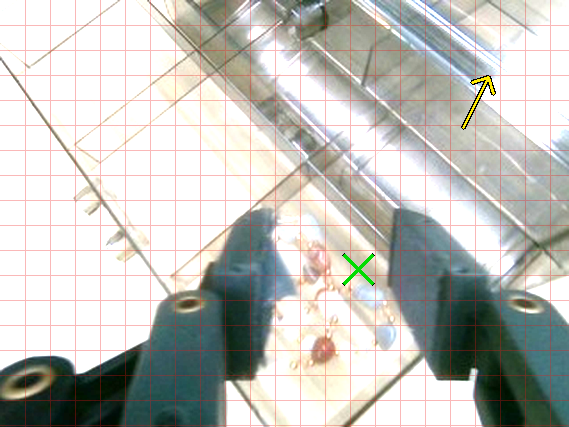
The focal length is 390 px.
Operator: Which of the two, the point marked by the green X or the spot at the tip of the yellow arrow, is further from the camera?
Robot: The point marked by the green X sits farther back.
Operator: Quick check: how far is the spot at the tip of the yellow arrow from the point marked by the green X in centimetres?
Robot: Looks like 10.8 centimeters.
